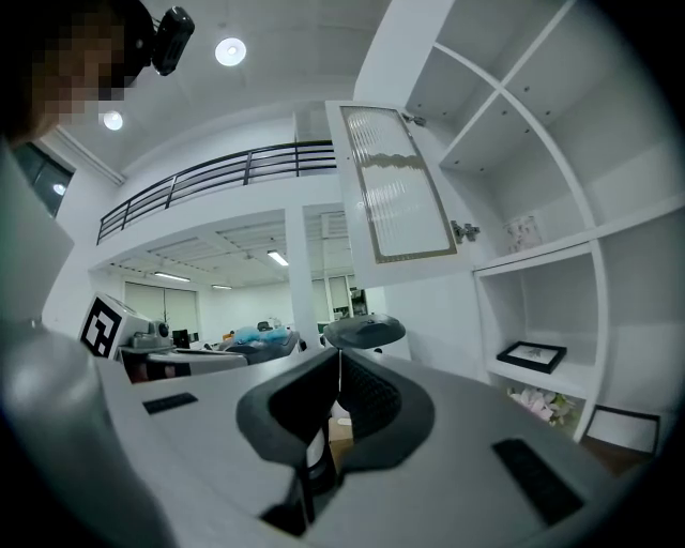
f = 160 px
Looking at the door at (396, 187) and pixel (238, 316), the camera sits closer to the door at (396, 187).
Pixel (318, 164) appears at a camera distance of 2.20 m.
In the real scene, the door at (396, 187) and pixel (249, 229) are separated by 2.70 m, point to point.
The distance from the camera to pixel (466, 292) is 0.37 m.
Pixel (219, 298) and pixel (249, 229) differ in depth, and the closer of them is pixel (249, 229).
